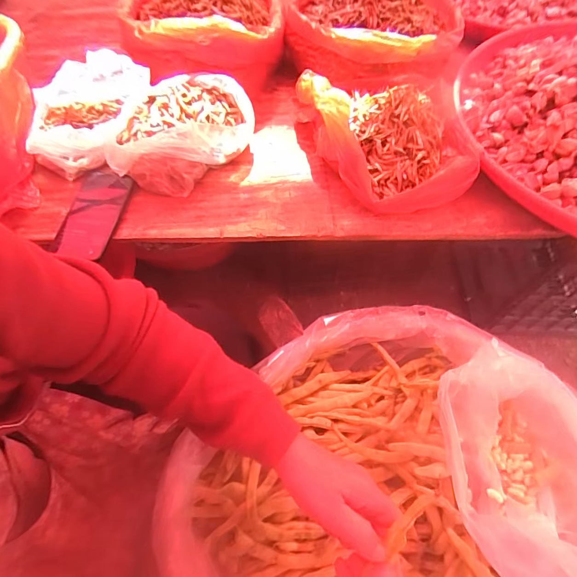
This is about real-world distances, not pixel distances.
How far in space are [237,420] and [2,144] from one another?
0.530 meters

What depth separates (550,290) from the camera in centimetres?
79.1

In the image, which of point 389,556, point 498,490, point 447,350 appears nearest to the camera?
point 389,556

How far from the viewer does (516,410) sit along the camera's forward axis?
0.473m

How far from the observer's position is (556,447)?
1.468ft

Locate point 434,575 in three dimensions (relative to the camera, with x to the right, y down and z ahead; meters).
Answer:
(0.177, 0.349, 0.447)

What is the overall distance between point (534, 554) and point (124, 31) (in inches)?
46.04

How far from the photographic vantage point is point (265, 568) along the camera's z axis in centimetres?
43.9

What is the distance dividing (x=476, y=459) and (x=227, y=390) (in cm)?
30.3

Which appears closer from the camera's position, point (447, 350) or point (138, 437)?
point (138, 437)

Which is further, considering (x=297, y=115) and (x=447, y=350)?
(x=297, y=115)

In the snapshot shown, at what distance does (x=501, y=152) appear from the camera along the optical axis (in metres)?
0.614

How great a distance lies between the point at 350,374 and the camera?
1.943 ft

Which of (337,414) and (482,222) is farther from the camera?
(482,222)

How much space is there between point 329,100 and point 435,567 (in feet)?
2.172

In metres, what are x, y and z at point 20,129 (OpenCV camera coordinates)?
(-0.437, -0.259, 0.601)

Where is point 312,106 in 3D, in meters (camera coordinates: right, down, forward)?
(0.041, -0.318, 0.641)

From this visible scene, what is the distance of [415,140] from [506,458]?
451 millimetres

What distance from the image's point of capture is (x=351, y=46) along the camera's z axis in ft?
2.102

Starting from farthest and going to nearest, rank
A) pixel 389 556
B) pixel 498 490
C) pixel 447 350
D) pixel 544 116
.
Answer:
1. pixel 544 116
2. pixel 447 350
3. pixel 498 490
4. pixel 389 556

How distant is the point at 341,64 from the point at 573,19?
579 mm

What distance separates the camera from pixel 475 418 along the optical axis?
17.18 inches

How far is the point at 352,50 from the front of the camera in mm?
645
